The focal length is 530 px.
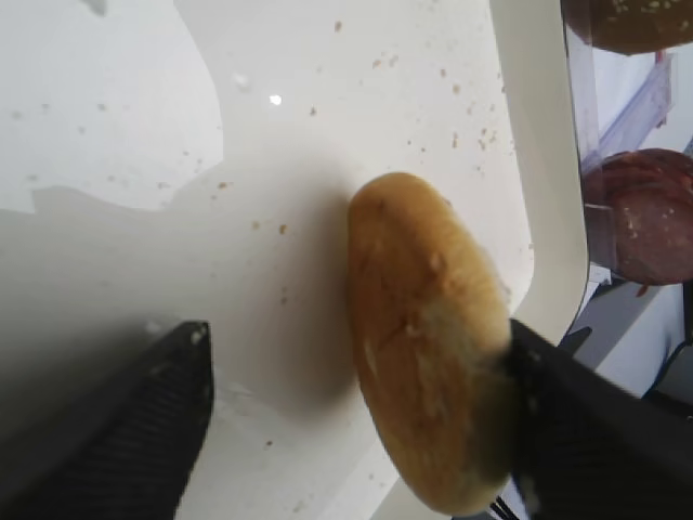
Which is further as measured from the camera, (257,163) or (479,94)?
(479,94)

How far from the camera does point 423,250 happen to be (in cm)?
11.6

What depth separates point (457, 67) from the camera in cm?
19.7

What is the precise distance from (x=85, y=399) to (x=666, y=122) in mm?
420

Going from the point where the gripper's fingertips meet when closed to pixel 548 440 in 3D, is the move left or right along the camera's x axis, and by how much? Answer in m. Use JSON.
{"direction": "right", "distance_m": 0.033}

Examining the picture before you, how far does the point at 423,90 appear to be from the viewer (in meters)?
0.18

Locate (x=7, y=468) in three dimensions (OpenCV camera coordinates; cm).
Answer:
(-4.1, 2.8, 6.4)

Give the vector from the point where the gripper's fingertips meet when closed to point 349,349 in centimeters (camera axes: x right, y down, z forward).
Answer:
(-0.1, 1.1, 6.1)

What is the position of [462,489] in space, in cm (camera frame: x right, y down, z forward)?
(2.2, 4.8, 10.1)

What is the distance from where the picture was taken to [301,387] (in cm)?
16.9

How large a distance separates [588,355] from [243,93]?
0.40 metres

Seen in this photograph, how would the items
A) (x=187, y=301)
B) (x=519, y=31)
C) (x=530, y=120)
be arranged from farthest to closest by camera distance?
(x=530, y=120) > (x=519, y=31) > (x=187, y=301)

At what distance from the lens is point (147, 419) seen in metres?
0.09

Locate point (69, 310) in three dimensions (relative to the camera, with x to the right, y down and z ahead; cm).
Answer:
(-6.0, 1.6, 11.5)

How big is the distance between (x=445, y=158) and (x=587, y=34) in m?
0.08

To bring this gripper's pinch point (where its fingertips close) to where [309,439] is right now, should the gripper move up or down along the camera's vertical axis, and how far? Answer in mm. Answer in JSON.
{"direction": "down", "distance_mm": 40}

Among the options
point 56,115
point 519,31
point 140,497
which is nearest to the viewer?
point 140,497

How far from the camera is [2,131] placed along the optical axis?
0.10 meters

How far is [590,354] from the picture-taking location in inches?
16.99

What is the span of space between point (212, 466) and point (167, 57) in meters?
0.11

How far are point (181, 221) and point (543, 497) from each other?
0.10m

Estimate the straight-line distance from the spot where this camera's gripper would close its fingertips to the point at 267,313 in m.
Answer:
0.04

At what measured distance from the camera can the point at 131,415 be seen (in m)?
0.08

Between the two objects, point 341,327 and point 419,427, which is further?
point 341,327

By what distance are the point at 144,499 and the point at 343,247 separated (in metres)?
0.10

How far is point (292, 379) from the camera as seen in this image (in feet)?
0.54

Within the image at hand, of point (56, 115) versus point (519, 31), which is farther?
point (519, 31)
